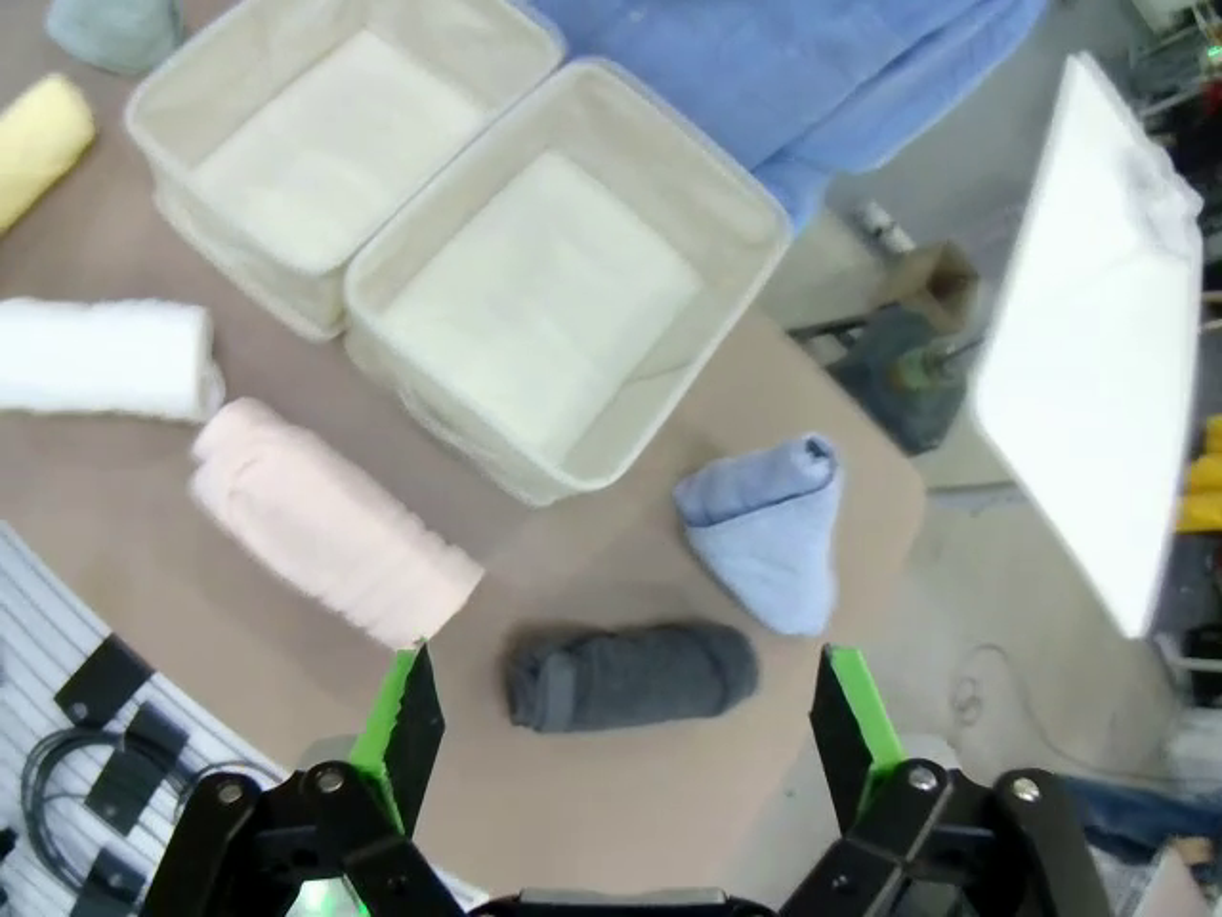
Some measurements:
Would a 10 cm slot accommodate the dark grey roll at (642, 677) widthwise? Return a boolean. true
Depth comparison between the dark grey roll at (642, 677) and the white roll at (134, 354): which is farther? dark grey roll
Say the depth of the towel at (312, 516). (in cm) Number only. 43.9
